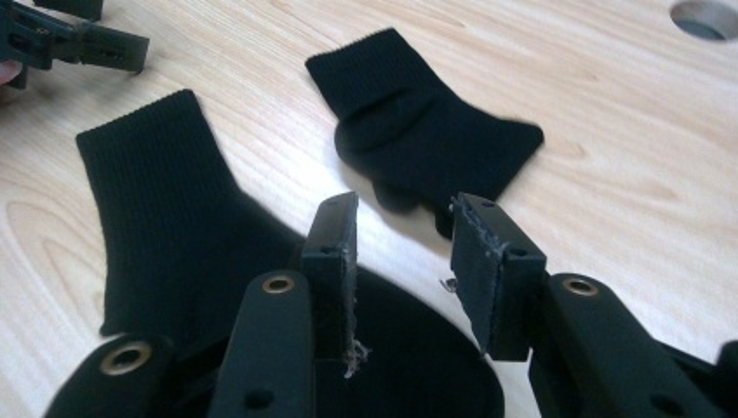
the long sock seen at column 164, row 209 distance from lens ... 20.7 centimeters
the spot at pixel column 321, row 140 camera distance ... 23.1 centimeters
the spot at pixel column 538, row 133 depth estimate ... 21.4 centimeters
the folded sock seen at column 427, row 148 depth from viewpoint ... 21.1 centimeters
